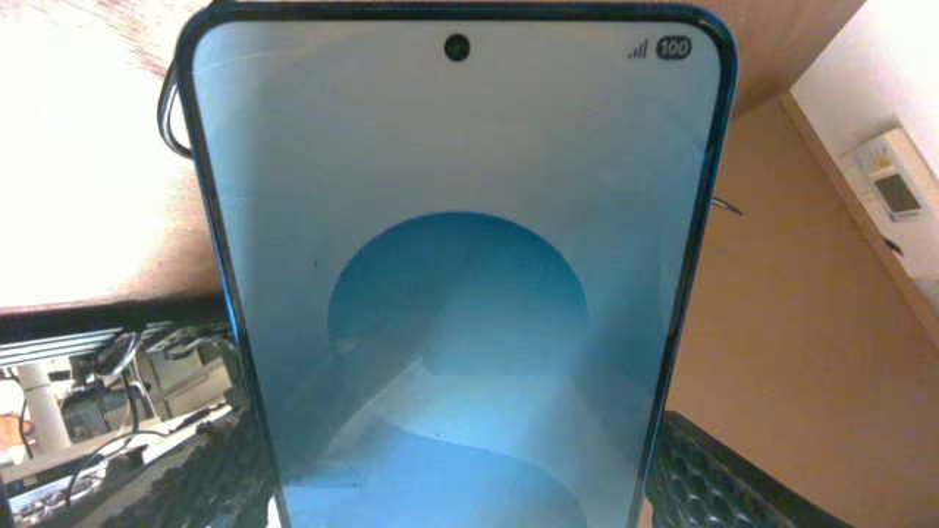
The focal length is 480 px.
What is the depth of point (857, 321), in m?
0.793
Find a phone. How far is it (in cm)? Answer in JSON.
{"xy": [458, 151], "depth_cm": 6.7}
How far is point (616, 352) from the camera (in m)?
0.081
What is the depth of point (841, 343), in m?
0.801
